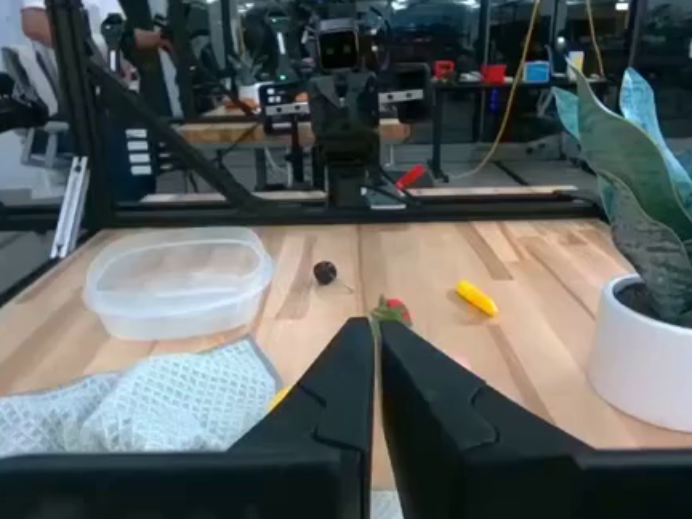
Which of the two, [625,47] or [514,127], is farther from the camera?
[514,127]

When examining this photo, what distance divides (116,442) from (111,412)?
0.081 ft

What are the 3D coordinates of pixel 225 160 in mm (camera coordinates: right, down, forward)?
(-441, -360, 1902)

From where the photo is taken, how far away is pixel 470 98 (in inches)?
190.48

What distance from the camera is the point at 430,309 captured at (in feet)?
1.672

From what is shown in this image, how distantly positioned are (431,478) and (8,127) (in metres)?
0.978

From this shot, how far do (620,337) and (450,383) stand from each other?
33.6 cm

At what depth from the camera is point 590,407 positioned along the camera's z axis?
368mm

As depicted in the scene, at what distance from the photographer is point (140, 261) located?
22.09 inches

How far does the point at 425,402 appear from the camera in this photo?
7.2 cm

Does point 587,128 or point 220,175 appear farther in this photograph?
point 220,175

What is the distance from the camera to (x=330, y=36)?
22.55 inches

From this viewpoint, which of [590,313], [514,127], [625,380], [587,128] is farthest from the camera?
[514,127]

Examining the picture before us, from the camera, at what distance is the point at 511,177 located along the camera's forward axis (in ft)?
14.346

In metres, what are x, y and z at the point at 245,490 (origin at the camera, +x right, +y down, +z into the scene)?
(-0.007, 0.015, 0.035)

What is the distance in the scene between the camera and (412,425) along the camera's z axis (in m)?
0.078

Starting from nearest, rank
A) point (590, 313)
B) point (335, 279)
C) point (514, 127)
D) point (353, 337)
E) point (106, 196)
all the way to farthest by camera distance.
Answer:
point (353, 337) < point (590, 313) < point (335, 279) < point (106, 196) < point (514, 127)

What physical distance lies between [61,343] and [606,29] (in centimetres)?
494.1

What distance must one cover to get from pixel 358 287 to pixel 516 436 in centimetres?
49.8

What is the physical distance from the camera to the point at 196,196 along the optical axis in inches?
33.98

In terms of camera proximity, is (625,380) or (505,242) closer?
(625,380)

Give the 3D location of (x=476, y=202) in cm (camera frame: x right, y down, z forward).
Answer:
(19.7, -8.6, 79.3)

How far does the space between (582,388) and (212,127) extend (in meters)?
1.563
